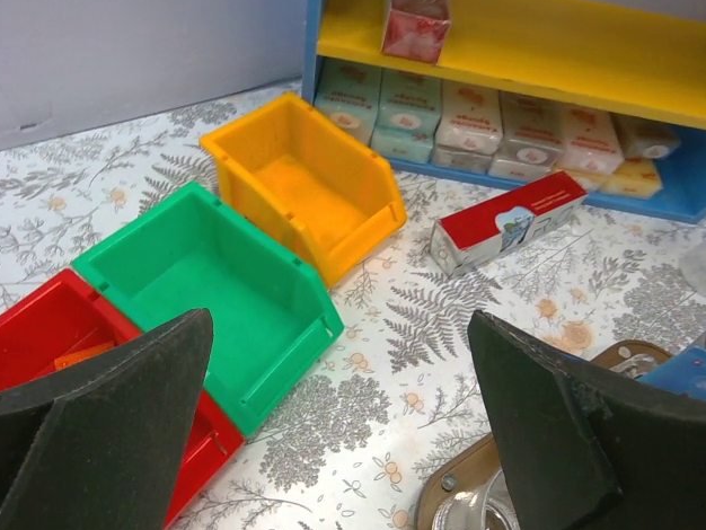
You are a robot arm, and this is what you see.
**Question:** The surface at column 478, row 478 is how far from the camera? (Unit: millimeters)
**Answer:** 337

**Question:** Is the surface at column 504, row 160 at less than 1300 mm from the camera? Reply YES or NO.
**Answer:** YES

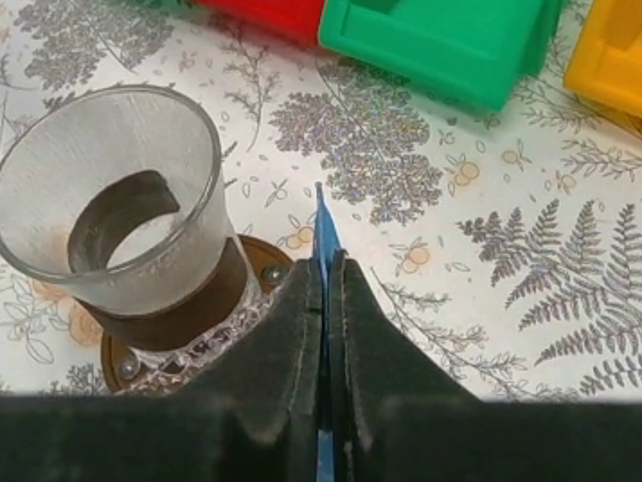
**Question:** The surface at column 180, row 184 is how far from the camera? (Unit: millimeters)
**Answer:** 295

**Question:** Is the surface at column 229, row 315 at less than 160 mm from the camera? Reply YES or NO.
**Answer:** NO

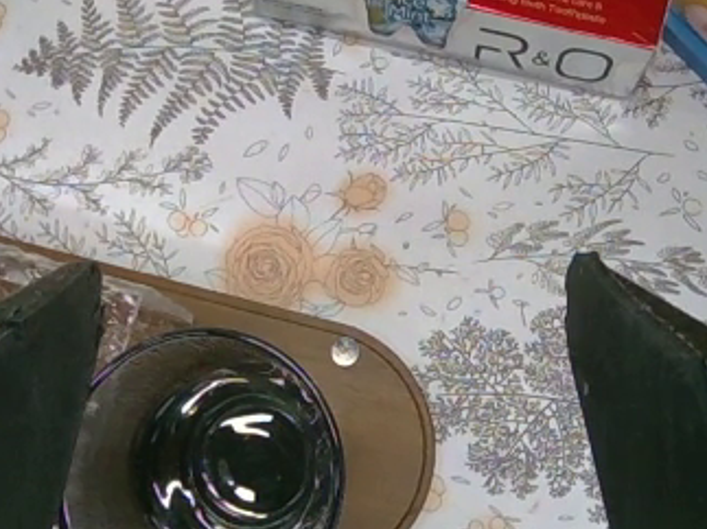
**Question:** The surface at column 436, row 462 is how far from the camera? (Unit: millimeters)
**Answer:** 376

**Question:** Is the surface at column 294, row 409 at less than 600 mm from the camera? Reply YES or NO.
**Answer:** YES

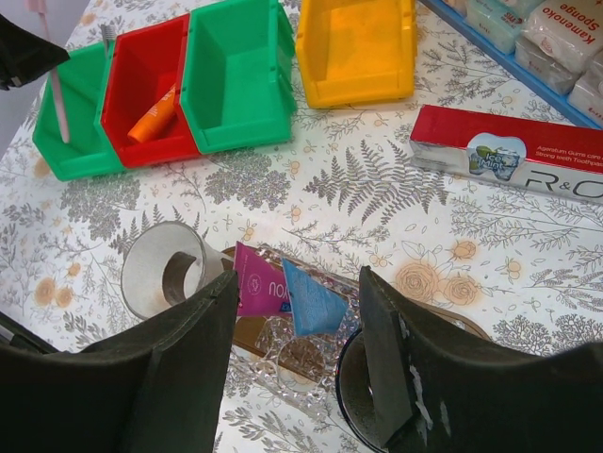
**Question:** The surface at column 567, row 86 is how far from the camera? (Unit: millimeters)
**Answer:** 342

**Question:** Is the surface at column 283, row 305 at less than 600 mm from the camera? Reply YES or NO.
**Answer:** YES

